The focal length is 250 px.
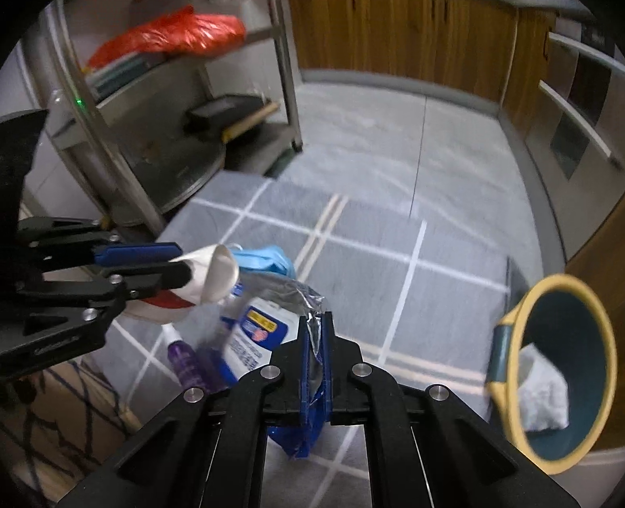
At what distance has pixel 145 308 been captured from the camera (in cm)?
13.8

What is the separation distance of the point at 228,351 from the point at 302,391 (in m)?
0.109

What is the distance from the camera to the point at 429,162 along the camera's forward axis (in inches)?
29.51

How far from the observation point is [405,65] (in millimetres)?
991

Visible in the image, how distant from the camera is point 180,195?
41.7cm

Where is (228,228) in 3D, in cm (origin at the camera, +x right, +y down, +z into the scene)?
(-12.2, -3.8, 34.6)

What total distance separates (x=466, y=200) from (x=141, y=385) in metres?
0.865

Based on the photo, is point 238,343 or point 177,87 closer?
point 238,343

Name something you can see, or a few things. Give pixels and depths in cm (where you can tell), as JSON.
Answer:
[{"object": "blue wipes pack", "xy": [256, 338], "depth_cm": 16.0}, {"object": "grey rug", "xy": [357, 257], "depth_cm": 29.7}, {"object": "yellow-rimmed bin", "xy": [558, 370]}]

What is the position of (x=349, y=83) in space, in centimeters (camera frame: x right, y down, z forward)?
(21.7, -103.3, 123.2)

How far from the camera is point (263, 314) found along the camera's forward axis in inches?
6.61

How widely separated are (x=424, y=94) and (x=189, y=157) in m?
1.297

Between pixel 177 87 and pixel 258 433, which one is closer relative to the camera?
pixel 258 433

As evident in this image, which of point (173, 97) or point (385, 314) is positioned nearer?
point (385, 314)

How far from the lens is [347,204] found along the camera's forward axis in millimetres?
343

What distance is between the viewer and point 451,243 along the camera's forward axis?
0.950 ft

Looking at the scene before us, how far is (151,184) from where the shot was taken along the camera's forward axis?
17.52 inches

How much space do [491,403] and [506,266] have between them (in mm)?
179
